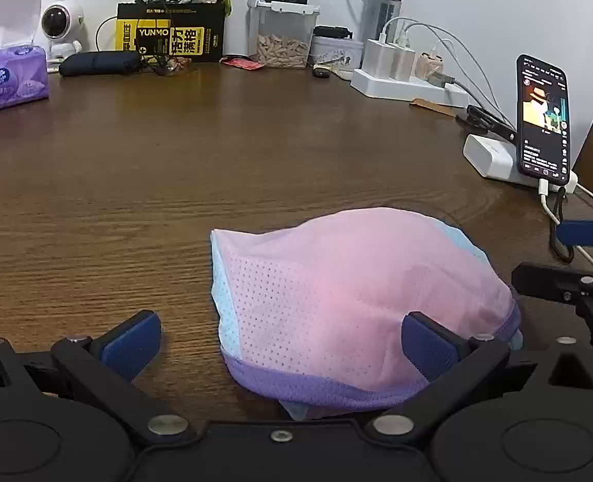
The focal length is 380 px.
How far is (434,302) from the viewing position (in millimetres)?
176

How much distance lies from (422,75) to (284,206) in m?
0.482

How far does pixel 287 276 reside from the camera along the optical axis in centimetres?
17.5

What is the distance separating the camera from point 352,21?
0.709m

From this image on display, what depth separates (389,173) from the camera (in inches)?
14.03

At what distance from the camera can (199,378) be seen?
0.534ft

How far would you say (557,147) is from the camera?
354 millimetres

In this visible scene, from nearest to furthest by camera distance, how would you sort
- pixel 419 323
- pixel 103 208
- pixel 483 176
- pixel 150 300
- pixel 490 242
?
pixel 419 323, pixel 150 300, pixel 103 208, pixel 490 242, pixel 483 176

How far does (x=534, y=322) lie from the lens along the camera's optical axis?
219mm

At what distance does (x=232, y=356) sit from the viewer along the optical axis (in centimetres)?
15.7

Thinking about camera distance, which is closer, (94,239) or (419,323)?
(419,323)

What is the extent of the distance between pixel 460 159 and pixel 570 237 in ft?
0.697

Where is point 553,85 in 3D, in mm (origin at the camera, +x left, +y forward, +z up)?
(-311, 358, 179)

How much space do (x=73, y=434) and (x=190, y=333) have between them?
132 mm

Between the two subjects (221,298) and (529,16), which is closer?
(221,298)

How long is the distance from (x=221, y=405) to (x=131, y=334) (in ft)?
0.201

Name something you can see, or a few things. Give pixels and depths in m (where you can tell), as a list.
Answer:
- power strip [409, 86]: 0.575 m
- black-yellow box [169, 35]: 0.568 m
- tissue pack [1, 82]: 0.353 m
- clear container [285, 35]
- brown wooden table [117, 201]: 0.259 m

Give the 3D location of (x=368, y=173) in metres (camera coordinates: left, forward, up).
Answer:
(-0.067, 0.350, 0.062)
